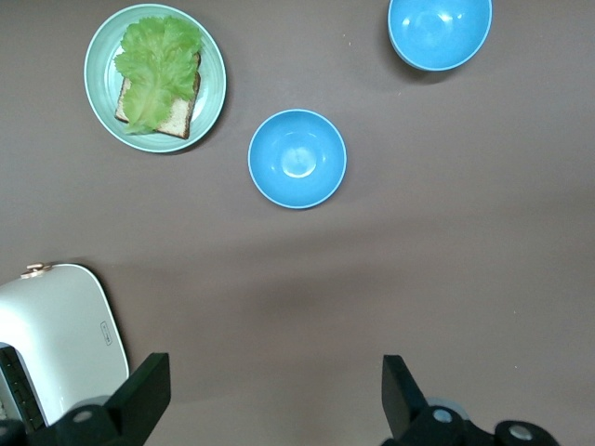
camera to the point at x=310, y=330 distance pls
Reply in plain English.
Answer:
The depth of the point at x=310, y=330 is 590 millimeters.
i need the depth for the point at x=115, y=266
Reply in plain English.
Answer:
The point at x=115, y=266 sits 575 millimeters from the camera.
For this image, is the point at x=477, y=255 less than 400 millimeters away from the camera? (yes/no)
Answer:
no
